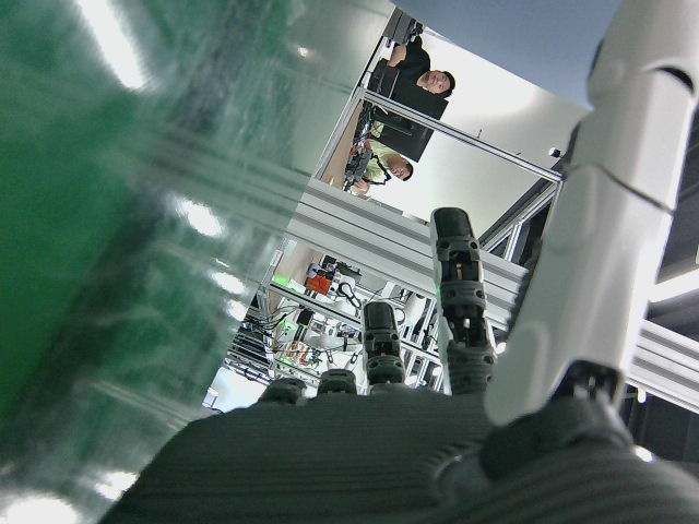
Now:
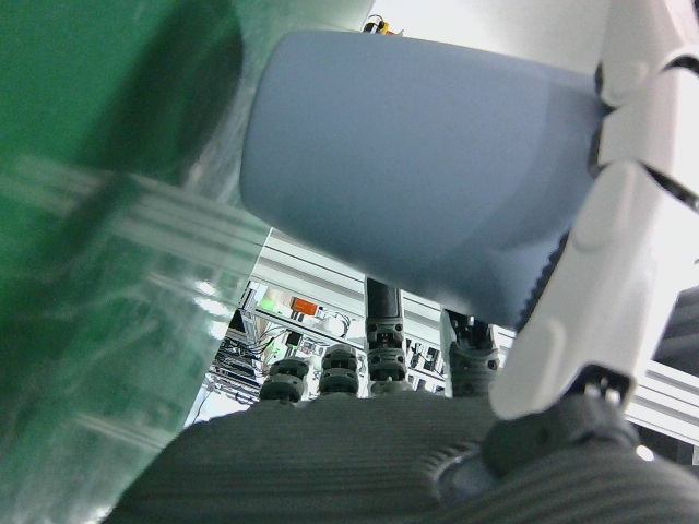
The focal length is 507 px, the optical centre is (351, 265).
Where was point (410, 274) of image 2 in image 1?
moved
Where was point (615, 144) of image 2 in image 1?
moved
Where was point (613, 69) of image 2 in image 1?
moved
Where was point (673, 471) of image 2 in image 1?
on the gripper
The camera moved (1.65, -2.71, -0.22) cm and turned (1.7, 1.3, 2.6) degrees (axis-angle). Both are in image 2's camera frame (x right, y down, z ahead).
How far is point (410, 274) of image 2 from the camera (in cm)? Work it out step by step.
In image 1: it moved, so can't triangulate
Estimated depth ≈ 13.5 cm
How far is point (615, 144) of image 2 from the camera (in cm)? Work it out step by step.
In image 1: it moved, so can't triangulate
Estimated depth ≈ 7.7 cm
